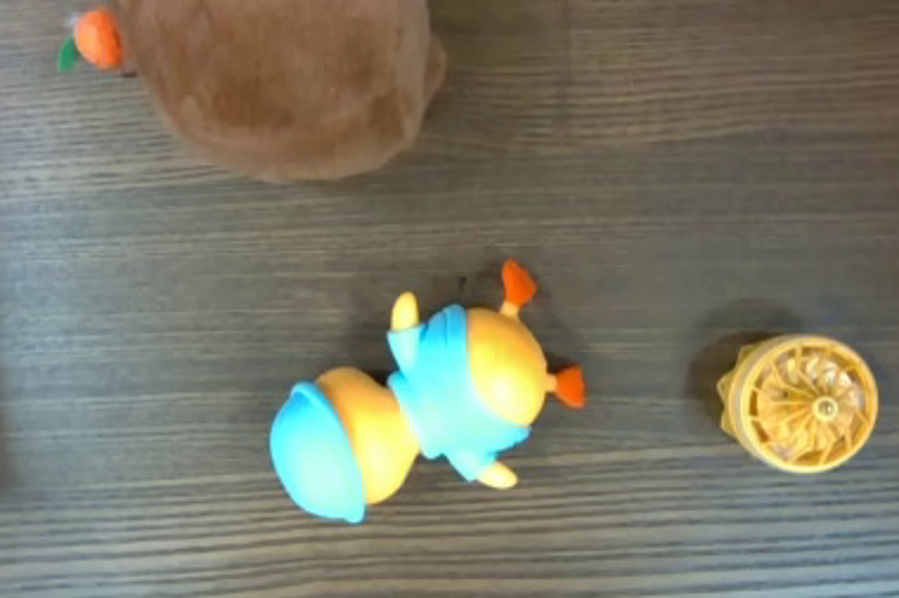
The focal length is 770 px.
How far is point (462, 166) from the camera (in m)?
0.300
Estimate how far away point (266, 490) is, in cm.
31.0
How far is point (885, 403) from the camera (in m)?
0.300
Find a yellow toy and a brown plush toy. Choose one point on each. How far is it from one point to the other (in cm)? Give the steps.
Yellow toy: pixel (796, 388), depth ≈ 27.6 cm
Brown plush toy: pixel (287, 55), depth ≈ 21.5 cm
Gap across the image ≈ 20.0 cm
Depth gap = 27.6 - 21.5 = 6.1 cm
Straight-line distance = √(gap across the image² + depth gap²) = √(20.0² + 6.1²) = 20.9 cm
